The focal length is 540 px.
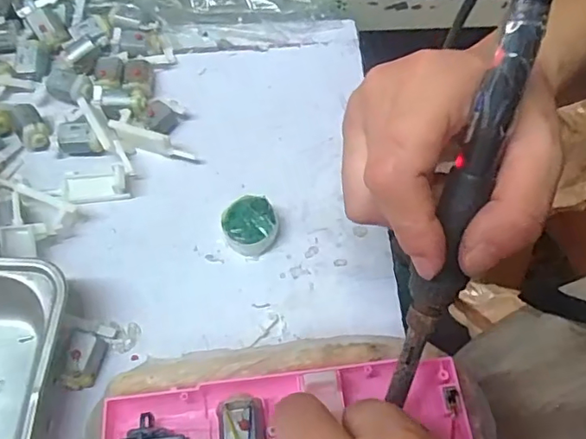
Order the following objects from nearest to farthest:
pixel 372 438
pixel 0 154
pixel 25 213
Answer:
pixel 372 438
pixel 25 213
pixel 0 154

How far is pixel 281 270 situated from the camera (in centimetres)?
32.0

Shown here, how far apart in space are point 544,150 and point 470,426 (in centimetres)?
13.0

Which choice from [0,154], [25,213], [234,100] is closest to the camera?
[25,213]

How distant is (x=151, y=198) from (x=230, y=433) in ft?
0.54

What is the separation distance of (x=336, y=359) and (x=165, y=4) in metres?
0.30

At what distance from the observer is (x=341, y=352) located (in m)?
0.26

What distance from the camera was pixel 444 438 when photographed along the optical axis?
243 millimetres

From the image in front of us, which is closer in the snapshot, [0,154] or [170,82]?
[0,154]

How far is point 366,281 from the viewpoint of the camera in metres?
0.32

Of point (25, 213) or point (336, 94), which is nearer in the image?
point (25, 213)

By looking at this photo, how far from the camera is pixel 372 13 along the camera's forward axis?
0.44 meters

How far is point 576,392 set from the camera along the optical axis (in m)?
0.36

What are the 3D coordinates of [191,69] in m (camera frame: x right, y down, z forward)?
(-0.074, -0.109, 0.391)

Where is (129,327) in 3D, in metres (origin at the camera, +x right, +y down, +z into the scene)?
(-0.092, 0.061, 0.301)

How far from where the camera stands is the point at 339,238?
0.33 m

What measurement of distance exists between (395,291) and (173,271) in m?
0.13

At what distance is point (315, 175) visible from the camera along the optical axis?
0.35 meters

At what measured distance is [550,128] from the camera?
0.20 metres

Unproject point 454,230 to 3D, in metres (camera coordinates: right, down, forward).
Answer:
(0.060, 0.004, 0.200)

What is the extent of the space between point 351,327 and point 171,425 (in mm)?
111

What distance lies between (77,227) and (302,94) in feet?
0.58

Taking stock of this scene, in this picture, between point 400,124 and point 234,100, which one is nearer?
point 400,124
